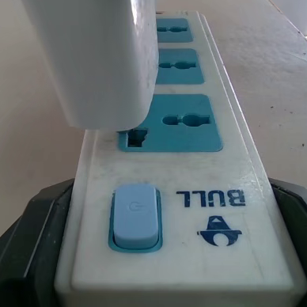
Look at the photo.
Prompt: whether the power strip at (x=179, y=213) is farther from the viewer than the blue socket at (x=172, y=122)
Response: No

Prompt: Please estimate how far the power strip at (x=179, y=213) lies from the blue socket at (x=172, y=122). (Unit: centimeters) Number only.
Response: 4.4

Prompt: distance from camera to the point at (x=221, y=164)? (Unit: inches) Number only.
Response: 3.8

